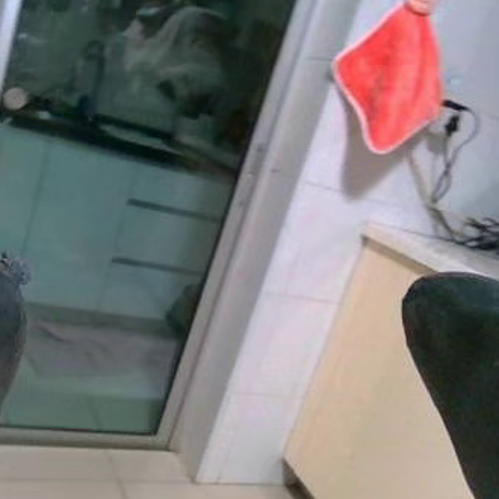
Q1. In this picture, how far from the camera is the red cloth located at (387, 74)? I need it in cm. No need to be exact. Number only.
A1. 112

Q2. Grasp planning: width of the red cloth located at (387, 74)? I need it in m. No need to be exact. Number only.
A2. 0.19

